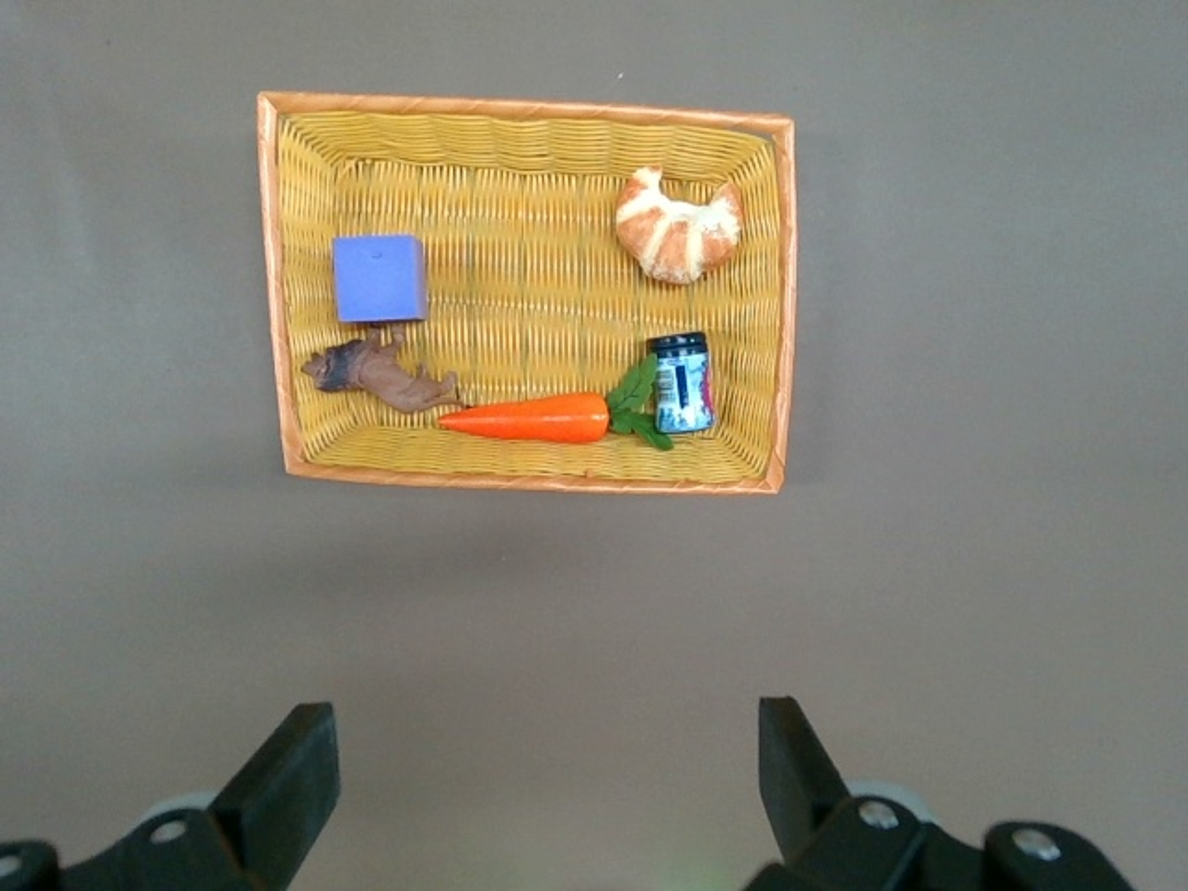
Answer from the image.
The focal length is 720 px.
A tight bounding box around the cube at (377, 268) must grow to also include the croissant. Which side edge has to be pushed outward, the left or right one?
right
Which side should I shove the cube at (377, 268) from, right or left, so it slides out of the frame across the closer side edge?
right
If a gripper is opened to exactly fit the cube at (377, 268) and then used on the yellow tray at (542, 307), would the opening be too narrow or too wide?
too narrow
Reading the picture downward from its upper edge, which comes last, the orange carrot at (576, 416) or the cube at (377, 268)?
the orange carrot
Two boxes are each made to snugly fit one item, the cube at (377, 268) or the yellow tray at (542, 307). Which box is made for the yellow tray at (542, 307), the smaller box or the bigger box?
the bigger box
